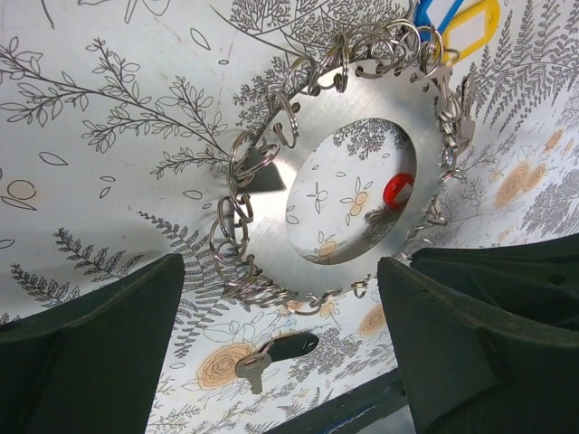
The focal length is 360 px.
Which half of the frame is the better place to drop a tool that must not touch the yellow-tagged key located at (x=471, y=29), left or right?
Left
Scanning the image left to right, which of the silver key located at (x=250, y=368) or the red tag located at (x=399, y=189) would the arm reach last?
The red tag
If this image were projected onto a thin screen and watched from in front of the screen, would the yellow-tagged key located at (x=471, y=29) appear to the right or left of the silver key located at (x=250, y=368)?
Right
If the gripper and the red tag located at (x=399, y=189) were listed in the camera's left-to-right order, would the red tag located at (x=399, y=189) come first?
No
From which side should air be blown at the blue-tagged key located at (x=439, y=15) to move it away from the photo's middle, right or left?
Left
